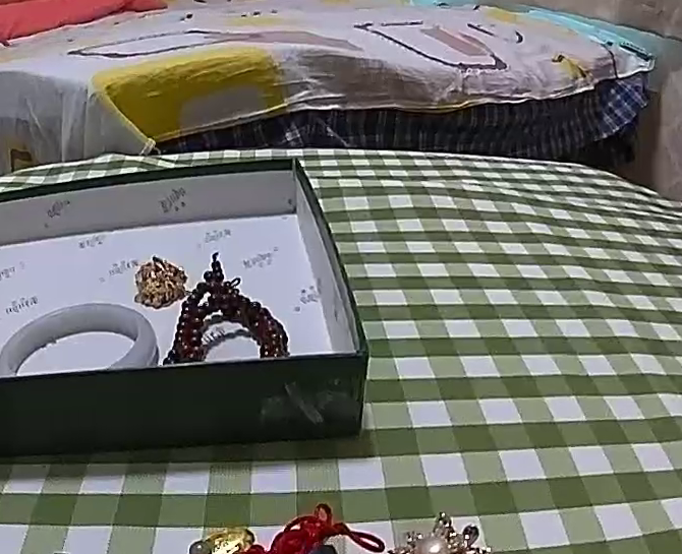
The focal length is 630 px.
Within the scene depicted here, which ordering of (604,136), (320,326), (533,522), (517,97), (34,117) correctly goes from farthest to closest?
(604,136), (517,97), (34,117), (320,326), (533,522)

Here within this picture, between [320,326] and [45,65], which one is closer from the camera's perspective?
[320,326]

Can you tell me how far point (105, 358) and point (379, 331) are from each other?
11.9 cm

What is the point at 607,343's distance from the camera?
276mm

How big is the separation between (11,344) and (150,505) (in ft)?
0.38

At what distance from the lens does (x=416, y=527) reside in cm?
17.8

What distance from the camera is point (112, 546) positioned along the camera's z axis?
16.4 cm

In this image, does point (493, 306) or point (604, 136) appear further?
point (604, 136)

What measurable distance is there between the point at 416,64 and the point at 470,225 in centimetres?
58.0

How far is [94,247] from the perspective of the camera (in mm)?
349

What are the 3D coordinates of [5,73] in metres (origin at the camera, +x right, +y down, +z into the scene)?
(-0.415, -0.291, 0.709)

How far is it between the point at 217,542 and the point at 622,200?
0.47 meters

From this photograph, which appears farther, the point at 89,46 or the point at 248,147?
the point at 89,46

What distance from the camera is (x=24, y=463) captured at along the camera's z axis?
19.2 centimetres

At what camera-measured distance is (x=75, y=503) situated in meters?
0.18

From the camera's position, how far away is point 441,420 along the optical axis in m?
0.22

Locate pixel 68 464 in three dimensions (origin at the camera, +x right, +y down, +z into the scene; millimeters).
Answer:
(-94, 64, 194)

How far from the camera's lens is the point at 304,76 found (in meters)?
0.72

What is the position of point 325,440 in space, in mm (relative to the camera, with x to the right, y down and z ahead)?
(-5, 56, 211)

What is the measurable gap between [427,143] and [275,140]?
0.963 ft

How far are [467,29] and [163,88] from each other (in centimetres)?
81.8

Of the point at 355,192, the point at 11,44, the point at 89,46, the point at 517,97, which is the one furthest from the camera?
the point at 11,44

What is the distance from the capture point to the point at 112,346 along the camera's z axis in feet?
0.84
